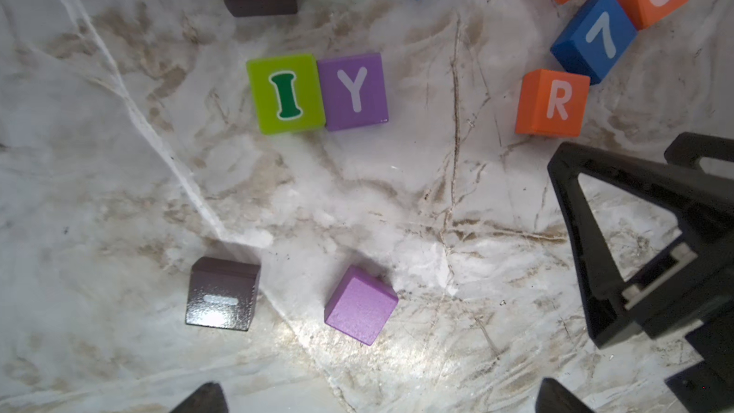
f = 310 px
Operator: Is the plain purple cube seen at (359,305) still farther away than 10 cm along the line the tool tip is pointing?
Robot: no
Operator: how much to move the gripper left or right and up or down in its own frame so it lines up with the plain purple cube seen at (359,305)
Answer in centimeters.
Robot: left 1.1 cm / down 2.4 cm
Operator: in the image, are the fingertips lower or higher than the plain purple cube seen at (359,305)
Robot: lower
